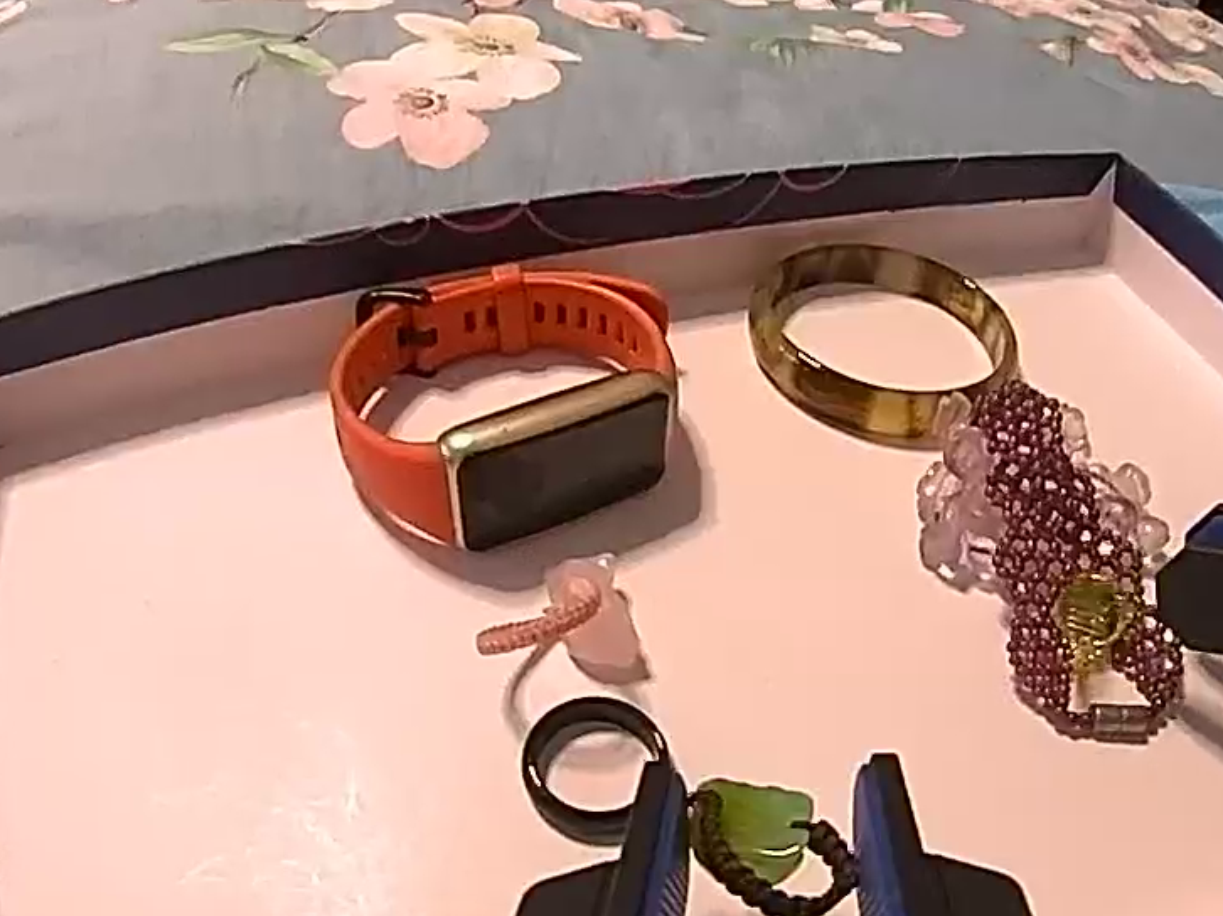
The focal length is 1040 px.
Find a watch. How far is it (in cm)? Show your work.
Pixel: (543, 463)
Edge pixels: (338, 437), (674, 373)
Size in the image = sqrt((674 - 338)^2 + (437 - 373)^2) = 342 px
Real size: about 6.0 cm
Depth = focal length * real size / size in the image = 1040 * 6.0 / 342 = 18.2 cm
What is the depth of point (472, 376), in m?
0.210
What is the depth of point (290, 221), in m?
0.347
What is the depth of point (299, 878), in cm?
13.4
